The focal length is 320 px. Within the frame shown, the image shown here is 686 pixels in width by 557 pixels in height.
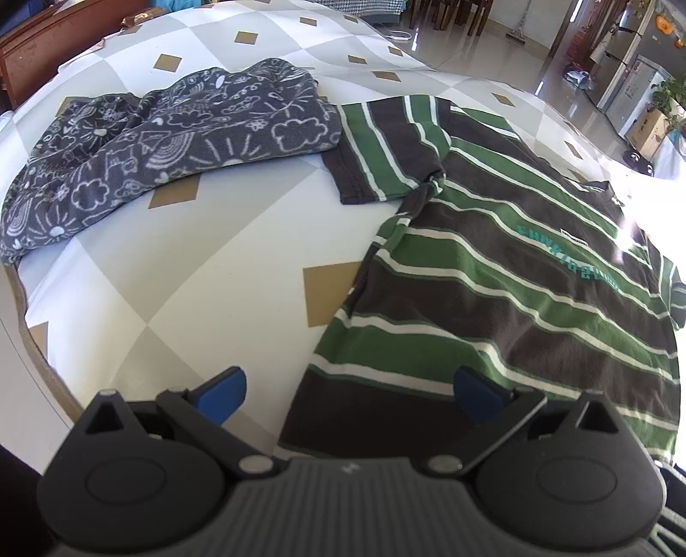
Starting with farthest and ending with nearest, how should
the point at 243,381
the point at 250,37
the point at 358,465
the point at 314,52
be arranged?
the point at 314,52 → the point at 250,37 → the point at 243,381 → the point at 358,465

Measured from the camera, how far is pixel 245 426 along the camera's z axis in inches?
6.32

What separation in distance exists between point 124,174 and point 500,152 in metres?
0.377

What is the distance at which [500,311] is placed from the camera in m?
0.192

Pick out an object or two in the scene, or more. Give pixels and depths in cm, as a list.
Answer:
- checked table cover (206, 274): 19.6 cm
- dark grey patterned fleece garment (171, 137): 20.7 cm

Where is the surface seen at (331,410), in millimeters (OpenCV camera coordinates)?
(-10, 61, 160)

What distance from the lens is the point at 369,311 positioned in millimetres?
188

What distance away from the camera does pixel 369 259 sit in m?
0.213

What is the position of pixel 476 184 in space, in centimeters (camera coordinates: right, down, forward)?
(12.0, -10.5, 27.5)

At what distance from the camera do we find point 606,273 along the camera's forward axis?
0.826 ft

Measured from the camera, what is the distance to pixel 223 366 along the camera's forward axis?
6.76 inches

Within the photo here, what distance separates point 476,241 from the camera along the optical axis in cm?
22.9

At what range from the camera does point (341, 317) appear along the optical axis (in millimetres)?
186

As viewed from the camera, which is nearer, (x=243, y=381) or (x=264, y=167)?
(x=243, y=381)

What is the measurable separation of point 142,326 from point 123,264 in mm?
58

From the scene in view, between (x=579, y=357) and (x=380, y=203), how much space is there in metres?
0.203

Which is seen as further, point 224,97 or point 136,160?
point 224,97

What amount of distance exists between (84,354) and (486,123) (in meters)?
0.454
